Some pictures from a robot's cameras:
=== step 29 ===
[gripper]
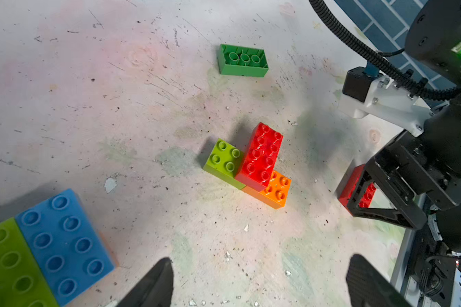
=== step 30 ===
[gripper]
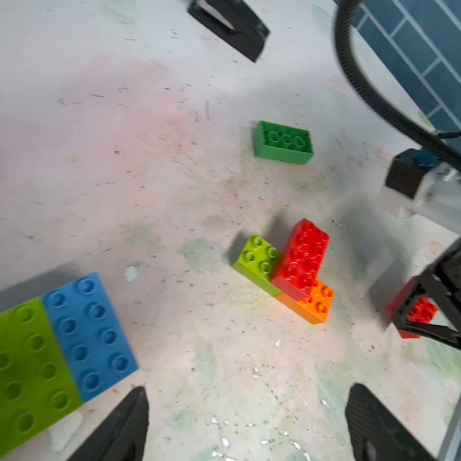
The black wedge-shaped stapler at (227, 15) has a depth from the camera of 31.9 cm.
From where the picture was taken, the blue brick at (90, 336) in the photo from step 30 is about 16.2 cm away.
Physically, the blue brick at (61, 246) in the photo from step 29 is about 6.3 cm in length.
